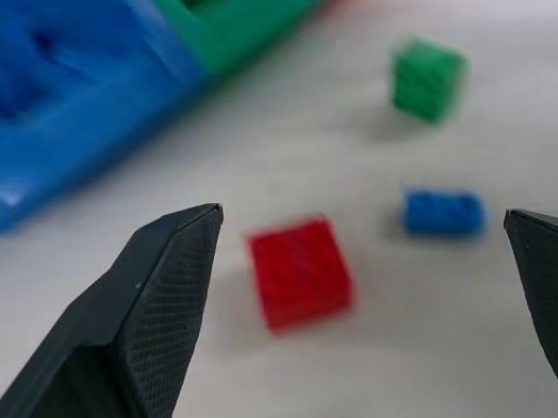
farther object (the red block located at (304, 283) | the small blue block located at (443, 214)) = small blue block
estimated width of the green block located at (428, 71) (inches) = 1.4
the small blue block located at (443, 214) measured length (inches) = 1.2
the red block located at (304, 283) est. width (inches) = 1.2
